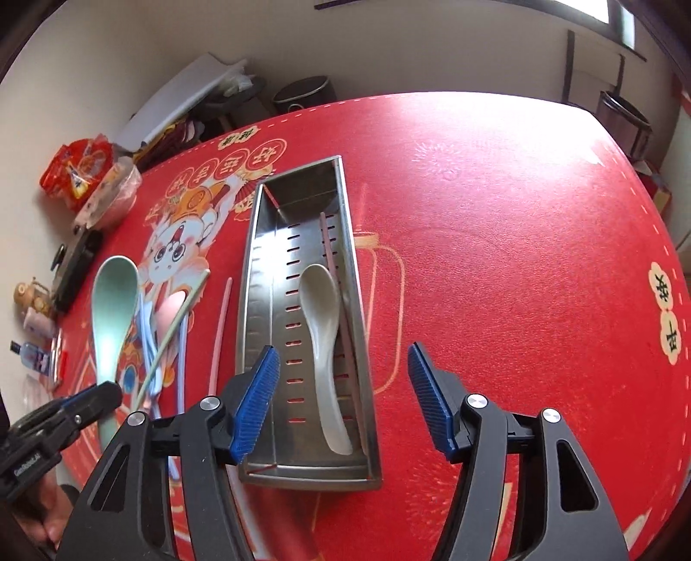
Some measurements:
Would the tray located at <255, 276> be more than 50 centimetres from the camera in this shot? -> no
Estimate how far from the lens the dark pink chopstick located at <328, 246> is. Measure in centimetres. -> roughly 24.8 centimetres
How far do you reckon the white spoon located at <321, 332> is from the red printed mat located at <496, 258>? Measure in centimetres. -> roughly 15.6 centimetres
